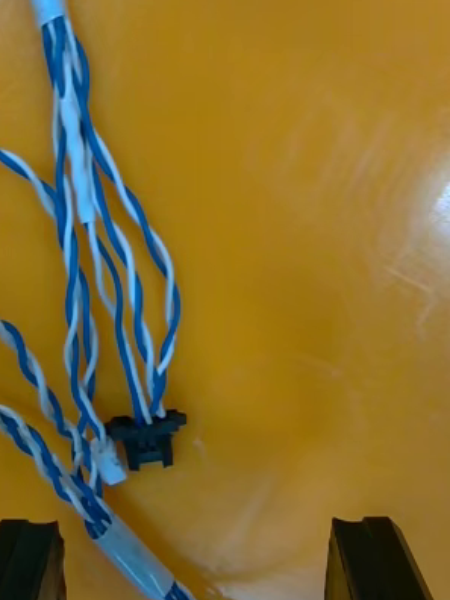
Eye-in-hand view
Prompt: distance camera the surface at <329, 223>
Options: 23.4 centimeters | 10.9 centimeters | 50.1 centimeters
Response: 10.9 centimeters

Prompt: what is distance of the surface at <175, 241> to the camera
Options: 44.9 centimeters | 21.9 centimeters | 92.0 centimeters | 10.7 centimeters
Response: 10.7 centimeters

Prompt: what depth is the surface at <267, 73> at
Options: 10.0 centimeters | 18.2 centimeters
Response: 10.0 centimeters

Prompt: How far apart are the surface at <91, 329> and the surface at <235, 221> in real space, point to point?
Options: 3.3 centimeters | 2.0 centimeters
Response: 3.3 centimeters

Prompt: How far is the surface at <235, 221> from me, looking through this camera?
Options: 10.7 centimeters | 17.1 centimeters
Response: 10.7 centimeters

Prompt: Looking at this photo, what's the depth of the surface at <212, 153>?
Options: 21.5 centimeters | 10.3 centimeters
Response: 10.3 centimeters

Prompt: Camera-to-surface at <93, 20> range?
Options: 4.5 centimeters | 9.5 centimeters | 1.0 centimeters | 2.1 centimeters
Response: 9.5 centimeters

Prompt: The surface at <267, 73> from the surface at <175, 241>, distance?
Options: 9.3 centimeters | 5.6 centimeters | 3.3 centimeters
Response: 3.3 centimeters

